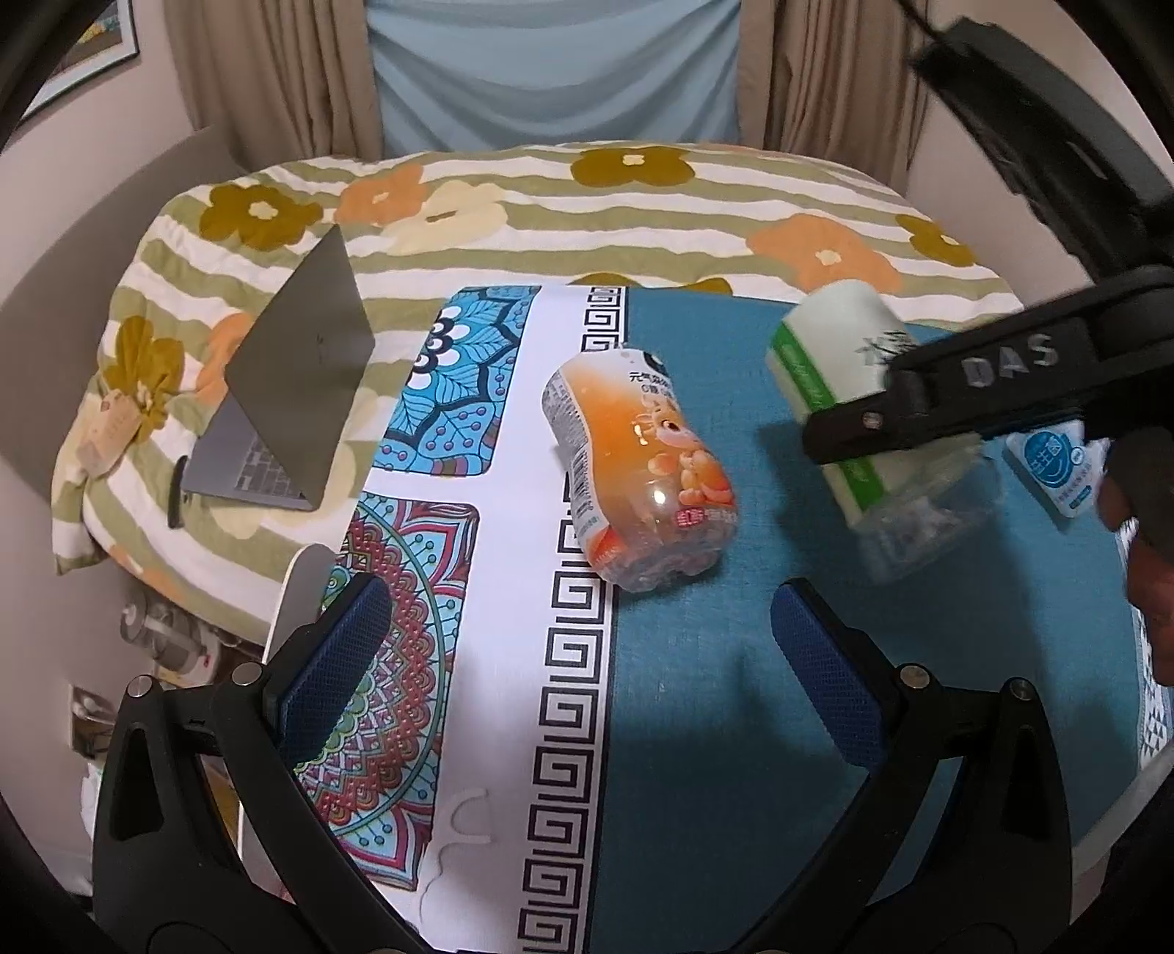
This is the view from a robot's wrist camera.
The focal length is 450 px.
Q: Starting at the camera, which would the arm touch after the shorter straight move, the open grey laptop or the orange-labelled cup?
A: The orange-labelled cup
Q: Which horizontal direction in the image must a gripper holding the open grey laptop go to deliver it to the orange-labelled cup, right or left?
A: Right
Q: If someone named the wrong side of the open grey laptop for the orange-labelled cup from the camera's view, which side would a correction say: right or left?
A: Right
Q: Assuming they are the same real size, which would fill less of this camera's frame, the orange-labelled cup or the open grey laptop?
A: The open grey laptop
